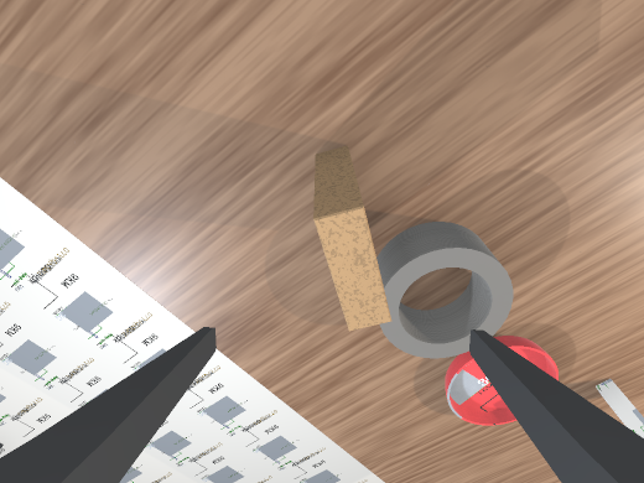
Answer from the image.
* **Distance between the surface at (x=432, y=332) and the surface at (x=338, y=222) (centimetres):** 19.6
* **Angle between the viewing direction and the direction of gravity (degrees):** 27
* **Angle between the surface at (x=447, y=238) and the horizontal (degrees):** 90
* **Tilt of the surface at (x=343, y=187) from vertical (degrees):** 0
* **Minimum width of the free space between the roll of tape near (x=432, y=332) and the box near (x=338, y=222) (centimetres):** 2.1
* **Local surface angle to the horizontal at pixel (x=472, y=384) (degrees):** 0
